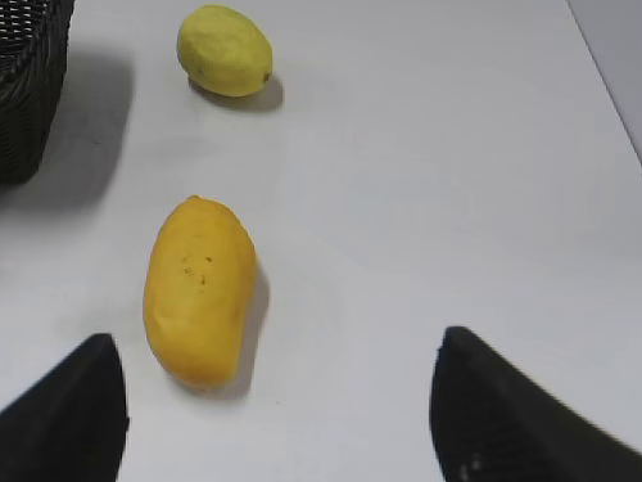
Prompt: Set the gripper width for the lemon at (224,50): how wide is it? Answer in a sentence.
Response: A grasp on the lemon at (224,50) requires a jaw opening of about 7.5cm.

